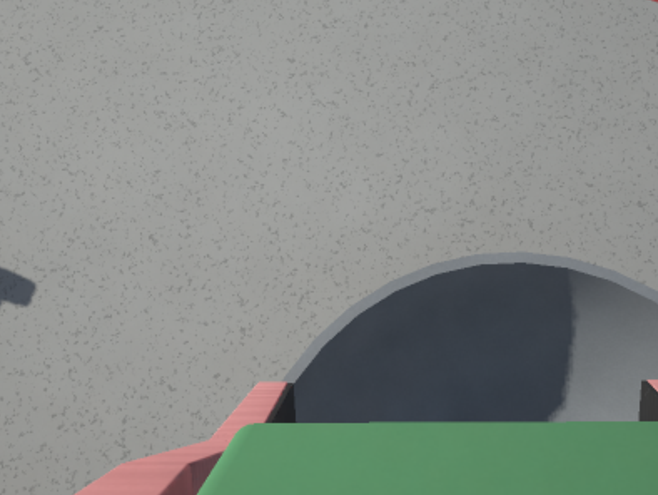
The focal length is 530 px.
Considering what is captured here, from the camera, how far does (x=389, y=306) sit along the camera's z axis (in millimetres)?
144

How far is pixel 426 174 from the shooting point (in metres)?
0.20

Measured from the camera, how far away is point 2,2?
0.25m

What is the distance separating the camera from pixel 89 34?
0.776ft

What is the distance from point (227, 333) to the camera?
0.19m

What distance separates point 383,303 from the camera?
14.1 centimetres

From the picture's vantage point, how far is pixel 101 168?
218 mm
